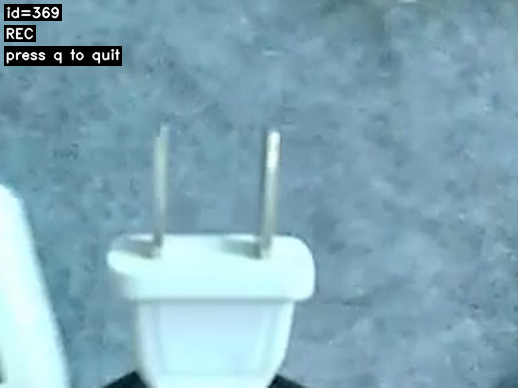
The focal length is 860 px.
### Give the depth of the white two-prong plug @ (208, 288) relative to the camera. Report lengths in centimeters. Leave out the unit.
10.1

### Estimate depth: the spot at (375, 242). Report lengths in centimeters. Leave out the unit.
16.8

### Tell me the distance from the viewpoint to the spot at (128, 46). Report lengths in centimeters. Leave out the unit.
16.9

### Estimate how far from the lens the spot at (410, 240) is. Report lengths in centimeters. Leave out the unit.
16.8

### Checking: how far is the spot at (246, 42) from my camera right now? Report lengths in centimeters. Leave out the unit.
17.2

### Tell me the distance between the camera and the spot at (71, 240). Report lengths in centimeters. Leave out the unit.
16.2

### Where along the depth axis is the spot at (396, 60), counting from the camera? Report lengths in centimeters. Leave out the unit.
17.5

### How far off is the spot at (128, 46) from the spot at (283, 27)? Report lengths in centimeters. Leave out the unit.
3.1

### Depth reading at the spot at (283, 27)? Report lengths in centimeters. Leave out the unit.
17.3

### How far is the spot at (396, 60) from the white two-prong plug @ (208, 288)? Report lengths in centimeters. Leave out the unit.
9.0

